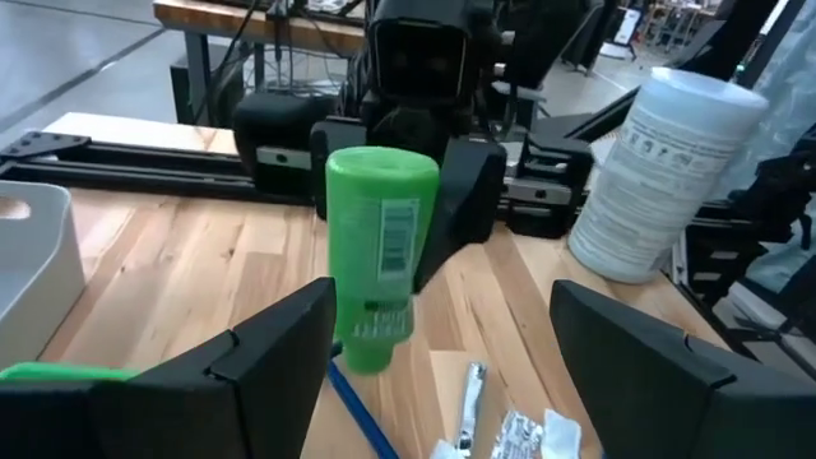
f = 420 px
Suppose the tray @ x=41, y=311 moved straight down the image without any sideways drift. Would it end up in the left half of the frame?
yes
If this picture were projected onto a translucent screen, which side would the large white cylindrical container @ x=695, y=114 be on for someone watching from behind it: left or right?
left
